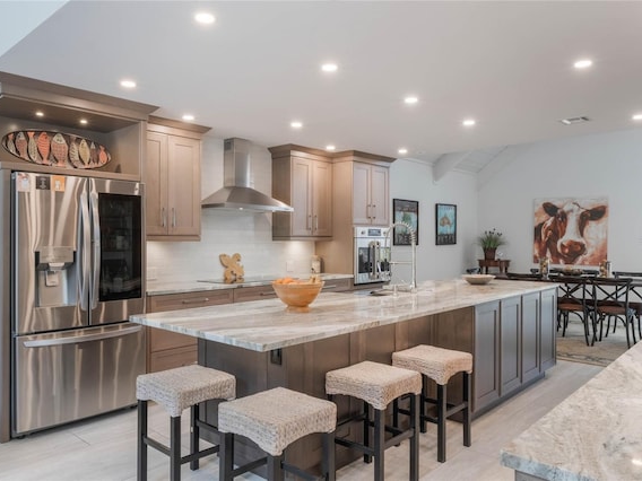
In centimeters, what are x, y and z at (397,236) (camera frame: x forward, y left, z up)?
(776, -121, 6)

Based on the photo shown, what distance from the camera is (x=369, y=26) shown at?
2.56m

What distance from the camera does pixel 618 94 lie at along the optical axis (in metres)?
3.79

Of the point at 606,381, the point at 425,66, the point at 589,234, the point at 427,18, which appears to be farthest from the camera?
the point at 589,234

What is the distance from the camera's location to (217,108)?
4107 mm

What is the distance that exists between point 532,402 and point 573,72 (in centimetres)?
255

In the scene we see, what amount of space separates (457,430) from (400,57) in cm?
252

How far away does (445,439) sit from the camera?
3.06 meters

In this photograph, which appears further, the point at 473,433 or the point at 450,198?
the point at 450,198

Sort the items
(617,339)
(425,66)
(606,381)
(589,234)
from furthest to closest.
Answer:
(589,234), (617,339), (425,66), (606,381)

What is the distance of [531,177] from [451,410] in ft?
23.5

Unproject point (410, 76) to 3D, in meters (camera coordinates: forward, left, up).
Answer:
(3.33, -0.61, 1.11)

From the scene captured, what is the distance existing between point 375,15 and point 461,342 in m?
2.25

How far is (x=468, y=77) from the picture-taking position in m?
3.35

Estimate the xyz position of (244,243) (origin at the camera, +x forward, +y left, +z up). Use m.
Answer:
(5.66, 0.88, -0.03)

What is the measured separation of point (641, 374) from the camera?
1.50 metres

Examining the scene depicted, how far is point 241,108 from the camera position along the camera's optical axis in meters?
4.12

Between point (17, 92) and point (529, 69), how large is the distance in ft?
11.2

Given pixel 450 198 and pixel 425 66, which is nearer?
pixel 425 66

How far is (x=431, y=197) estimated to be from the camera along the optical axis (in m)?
8.69

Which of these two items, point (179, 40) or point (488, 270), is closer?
point (179, 40)

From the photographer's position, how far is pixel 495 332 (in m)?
3.73

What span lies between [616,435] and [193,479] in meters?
2.32
